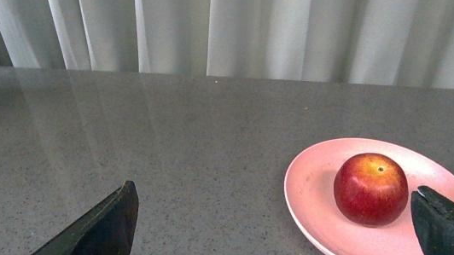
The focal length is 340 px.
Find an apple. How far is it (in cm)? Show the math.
Pixel: (370, 182)
Opposite edges: (334, 189), (407, 189)
Apparent span = 407 - 334 = 73 px
Actual span ≈ 7.7 cm
Depth = focal length * actual span / apparent span = 340 * 7.7 / 73 = 35.9 cm
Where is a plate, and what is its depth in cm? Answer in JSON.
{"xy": [305, 185], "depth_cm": 43.6}
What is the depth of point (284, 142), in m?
0.535
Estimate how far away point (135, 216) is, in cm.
10.2
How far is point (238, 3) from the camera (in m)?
0.658
